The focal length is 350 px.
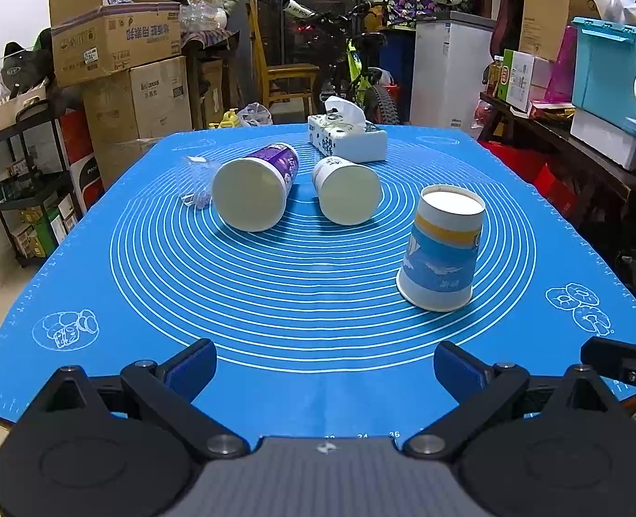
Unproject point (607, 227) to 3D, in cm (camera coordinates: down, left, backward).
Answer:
(-8.8, -78.0, -69.0)

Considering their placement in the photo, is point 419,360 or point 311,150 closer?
point 419,360

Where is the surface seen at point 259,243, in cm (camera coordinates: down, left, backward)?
(-1.6, 6.0, -35.5)

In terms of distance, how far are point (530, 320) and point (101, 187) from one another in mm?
1432

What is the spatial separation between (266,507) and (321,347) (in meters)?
0.205

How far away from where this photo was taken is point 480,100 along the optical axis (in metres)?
1.401

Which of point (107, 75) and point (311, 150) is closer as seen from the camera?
point (311, 150)

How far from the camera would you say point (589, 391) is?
69 mm

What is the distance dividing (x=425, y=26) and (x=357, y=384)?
2012 mm

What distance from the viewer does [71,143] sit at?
969 mm

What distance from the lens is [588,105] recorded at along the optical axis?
0.654m

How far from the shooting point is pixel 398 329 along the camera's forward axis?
0.258 m

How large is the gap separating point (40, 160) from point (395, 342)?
4.554 ft

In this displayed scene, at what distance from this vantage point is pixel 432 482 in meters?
0.047

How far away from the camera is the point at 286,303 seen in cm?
28.3

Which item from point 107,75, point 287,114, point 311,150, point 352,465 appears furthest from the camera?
point 287,114

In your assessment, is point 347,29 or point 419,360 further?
point 347,29

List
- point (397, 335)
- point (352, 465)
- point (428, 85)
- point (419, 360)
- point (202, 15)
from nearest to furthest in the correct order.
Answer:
point (352, 465) < point (419, 360) < point (397, 335) < point (202, 15) < point (428, 85)

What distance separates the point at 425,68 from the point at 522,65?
2.840ft

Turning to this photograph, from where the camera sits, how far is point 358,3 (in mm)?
2513

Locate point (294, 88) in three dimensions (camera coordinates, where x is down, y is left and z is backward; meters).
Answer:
(-1.331, 0.192, -2.473)

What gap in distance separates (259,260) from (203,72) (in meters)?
1.569

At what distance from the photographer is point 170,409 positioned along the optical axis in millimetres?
70
